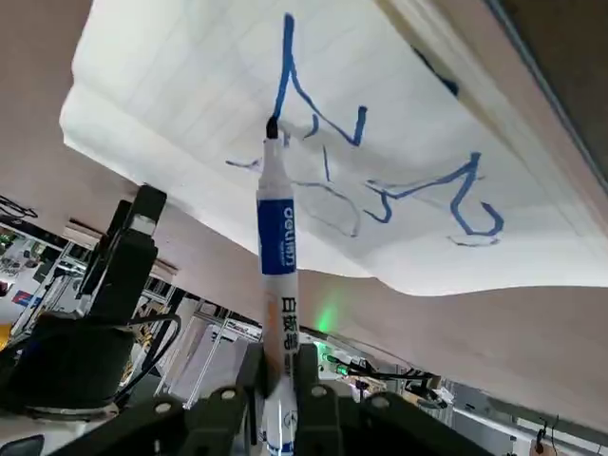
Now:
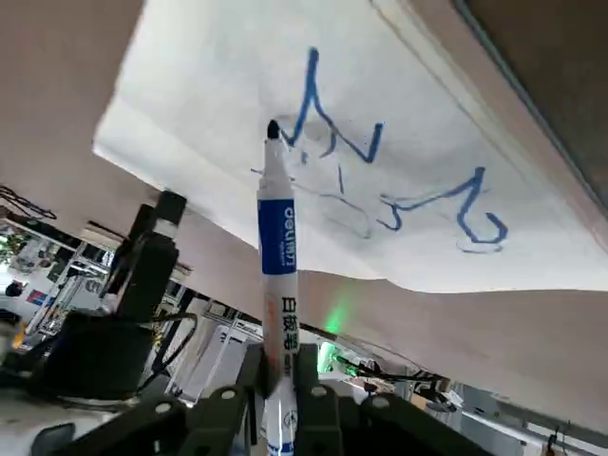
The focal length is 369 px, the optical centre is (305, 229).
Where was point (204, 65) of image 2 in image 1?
[168, 36]
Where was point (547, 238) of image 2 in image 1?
[548, 231]
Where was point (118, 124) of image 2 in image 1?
[84, 111]
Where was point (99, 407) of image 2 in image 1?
[73, 416]
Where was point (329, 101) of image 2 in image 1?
[308, 76]
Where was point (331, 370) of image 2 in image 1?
[321, 369]
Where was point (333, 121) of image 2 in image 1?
[312, 99]
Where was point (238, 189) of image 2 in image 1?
[217, 181]
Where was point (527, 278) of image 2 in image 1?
[524, 274]
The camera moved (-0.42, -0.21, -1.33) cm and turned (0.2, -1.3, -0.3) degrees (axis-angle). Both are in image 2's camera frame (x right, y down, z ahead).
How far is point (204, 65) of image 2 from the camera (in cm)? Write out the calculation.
Same point in image 1: (168, 36)
Lens distortion: small
Corrected for the turn = (168, 36) rotated by (-0.2, 1.3, 0.3) degrees = (179, 38)
Disparity in y = 38 − 65 = -27 px
Pixels from centre = 38 − 229 = -191 px
Depth = (focal length × move down − pixels from centre × move ahead) / disparity = (369 × (-0.21) − (-191) × (-1.33)) / (-27) = (-77.49 − 254.03) / (-27) = -331.52 / (-27) = 12.3 cm
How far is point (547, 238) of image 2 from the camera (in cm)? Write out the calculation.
Same point in image 1: (548, 231)
Lens distortion: small
Corrected for the turn = (548, 231) rotated by (-0.2, 1.3, 0.3) degrees = (560, 234)
Disparity in x = 560 − 547 = 13 px
Pixels from centre = 560 − 305 = 255 px
Depth = (focal length × move right − pixels from centre × move ahead) / disparity = (369 × (-0.42) − 255 × (-1.33)) / 13 = (-154.98 − (-339.15)) / 13 = 184.17 / 13 = 14.2 cm
